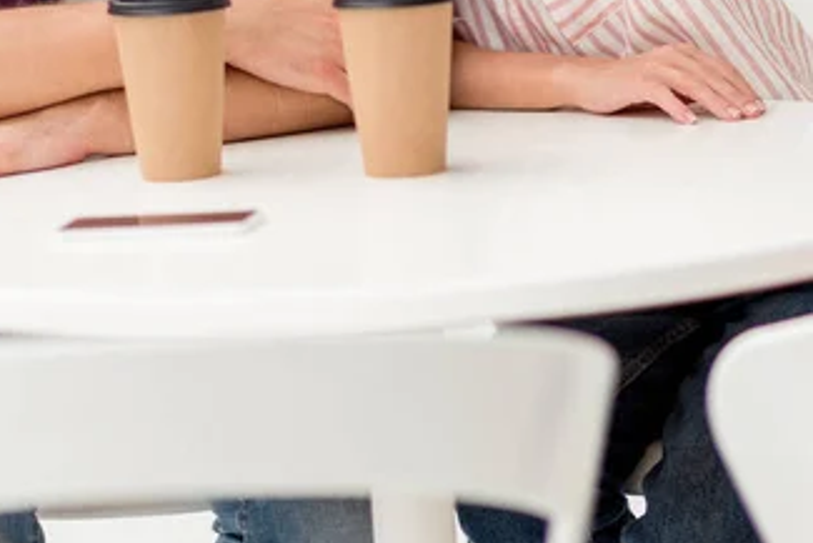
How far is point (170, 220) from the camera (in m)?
2.664
